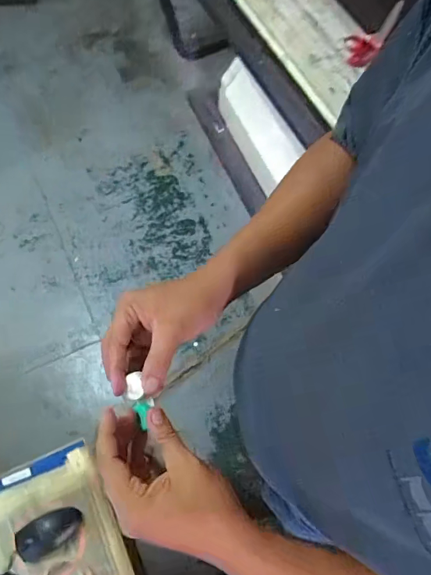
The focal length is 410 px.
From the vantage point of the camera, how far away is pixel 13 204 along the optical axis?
1997mm

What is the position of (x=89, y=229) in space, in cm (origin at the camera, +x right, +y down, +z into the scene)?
(-56.9, -26.1, 184.9)

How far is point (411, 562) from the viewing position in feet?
0.905

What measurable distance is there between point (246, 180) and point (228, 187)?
0.090m

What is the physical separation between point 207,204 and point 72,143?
0.727 metres

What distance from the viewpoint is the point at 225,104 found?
1901mm

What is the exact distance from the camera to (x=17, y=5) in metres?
2.230

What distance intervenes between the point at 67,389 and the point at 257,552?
1.347 m

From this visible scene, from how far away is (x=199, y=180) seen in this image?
1971 mm

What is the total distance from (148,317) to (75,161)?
5.825 ft

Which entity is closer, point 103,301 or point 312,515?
point 312,515

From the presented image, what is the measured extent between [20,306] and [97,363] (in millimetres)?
402

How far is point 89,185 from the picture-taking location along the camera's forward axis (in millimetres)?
1940

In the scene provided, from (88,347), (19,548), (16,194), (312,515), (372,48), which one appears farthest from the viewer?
(16,194)

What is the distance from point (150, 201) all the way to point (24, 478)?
55.41 inches

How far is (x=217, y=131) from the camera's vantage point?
6.555 ft

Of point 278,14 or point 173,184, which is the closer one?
point 278,14

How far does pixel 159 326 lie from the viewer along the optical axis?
41.7 cm

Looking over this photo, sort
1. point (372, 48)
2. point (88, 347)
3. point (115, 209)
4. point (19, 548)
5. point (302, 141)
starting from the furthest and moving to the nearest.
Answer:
1. point (115, 209)
2. point (88, 347)
3. point (302, 141)
4. point (372, 48)
5. point (19, 548)

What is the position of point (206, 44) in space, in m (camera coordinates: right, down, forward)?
(-0.052, -1.350, 2.374)

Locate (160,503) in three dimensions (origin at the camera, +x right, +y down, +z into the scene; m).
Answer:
(-0.046, 0.179, 0.330)

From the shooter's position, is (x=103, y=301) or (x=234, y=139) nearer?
(x=103, y=301)

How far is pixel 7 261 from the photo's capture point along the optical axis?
70.93 inches
